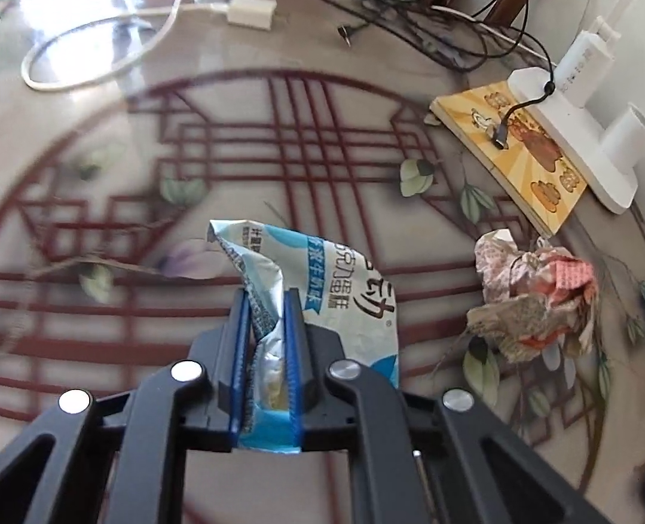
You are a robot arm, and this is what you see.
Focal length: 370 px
Which is closer to where the photo was taken from, point (x=501, y=469) or point (x=235, y=209)?
1. point (x=501, y=469)
2. point (x=235, y=209)
1.
As seen in the photo, which lies farther from the camera: point (x=113, y=40) or point (x=183, y=202)?
1. point (x=113, y=40)
2. point (x=183, y=202)
1.
Where along the depth axis is point (x=271, y=338), counting from the camera?
1. 0.11 metres
2. 0.05 metres
3. 0.23 metres
4. 0.49 metres
1.
How far is point (x=14, y=34) from me, looking through this camera?
1. 0.80 metres
2. 0.42 metres
3. 0.22 metres
3.
Point (x=235, y=209) is how far from point (x=271, y=338)?
1. 0.11 metres
2. 0.06 metres
3. 0.19 metres
4. 0.33 metres
1.
Distance of point (x=152, y=87) from the lens?
1. 0.57 metres
2. 0.23 metres
3. 0.91 metres
4. 0.36 metres
2.
